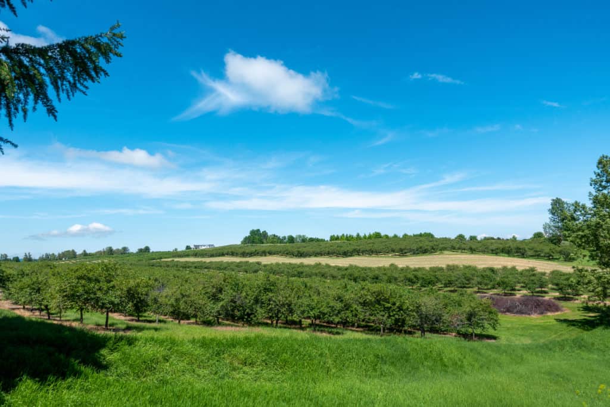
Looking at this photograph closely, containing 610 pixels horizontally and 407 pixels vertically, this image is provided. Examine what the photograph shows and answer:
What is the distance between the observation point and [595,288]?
35031 mm

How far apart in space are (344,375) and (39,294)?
56.2 meters

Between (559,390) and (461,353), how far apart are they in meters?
6.91

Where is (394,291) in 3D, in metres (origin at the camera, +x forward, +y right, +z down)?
(54.75, 16.06, 15.69)

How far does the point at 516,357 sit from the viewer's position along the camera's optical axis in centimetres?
2325

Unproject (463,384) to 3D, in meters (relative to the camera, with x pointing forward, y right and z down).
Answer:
(14.19, 7.34, 8.41)

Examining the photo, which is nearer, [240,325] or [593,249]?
[593,249]

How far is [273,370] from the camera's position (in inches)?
536

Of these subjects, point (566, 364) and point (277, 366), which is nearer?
point (277, 366)

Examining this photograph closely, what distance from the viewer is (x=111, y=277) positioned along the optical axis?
44875mm

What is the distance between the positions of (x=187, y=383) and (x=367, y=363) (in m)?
9.84

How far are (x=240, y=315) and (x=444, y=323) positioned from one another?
1384 inches

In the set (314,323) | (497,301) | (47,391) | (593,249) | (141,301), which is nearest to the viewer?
(47,391)

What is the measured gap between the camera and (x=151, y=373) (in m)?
11.2

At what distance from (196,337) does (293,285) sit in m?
47.6

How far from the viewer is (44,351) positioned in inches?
395

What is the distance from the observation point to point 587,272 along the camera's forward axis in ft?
119

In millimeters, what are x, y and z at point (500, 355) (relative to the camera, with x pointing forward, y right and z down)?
(23094, 14786, 11478)

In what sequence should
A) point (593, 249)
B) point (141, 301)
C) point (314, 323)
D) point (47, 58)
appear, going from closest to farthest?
point (47, 58) → point (593, 249) → point (141, 301) → point (314, 323)

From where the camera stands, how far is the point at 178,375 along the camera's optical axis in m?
11.3

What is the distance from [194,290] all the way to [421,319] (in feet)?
134

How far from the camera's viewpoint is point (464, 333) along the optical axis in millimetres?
52938

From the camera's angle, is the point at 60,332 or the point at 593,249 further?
the point at 593,249
